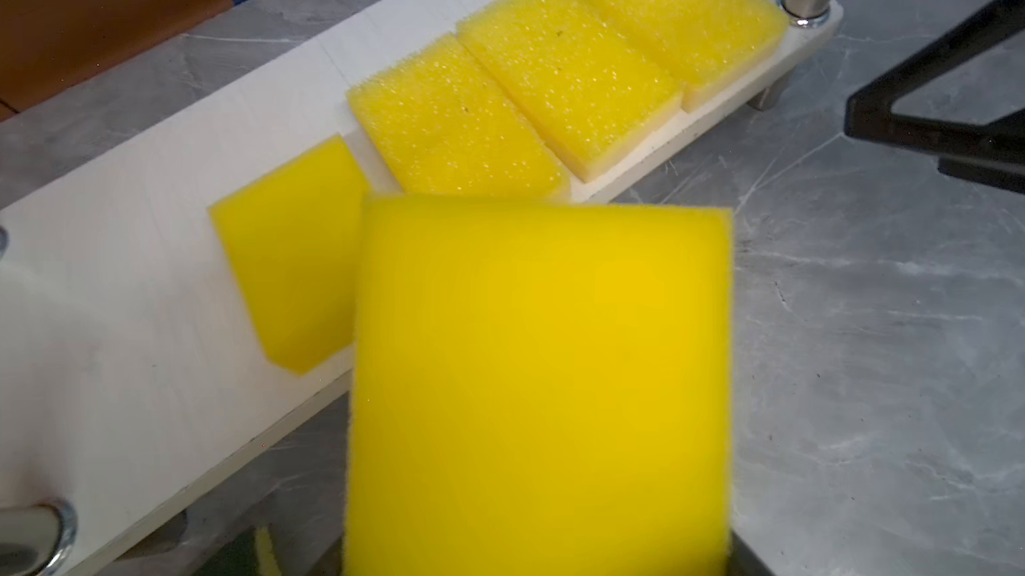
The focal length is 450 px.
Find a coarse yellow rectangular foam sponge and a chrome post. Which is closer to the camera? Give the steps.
Coarse yellow rectangular foam sponge: at (537, 503), depth ≈ 7.8 cm
Chrome post: at (802, 6), depth ≈ 26.0 cm
Depths: 7.8 < 26.0
Answer: coarse yellow rectangular foam sponge
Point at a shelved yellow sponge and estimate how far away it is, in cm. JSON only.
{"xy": [457, 144], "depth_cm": 22.3}
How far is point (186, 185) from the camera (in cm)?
25.0
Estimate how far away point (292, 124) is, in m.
0.26
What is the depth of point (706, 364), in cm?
8.2
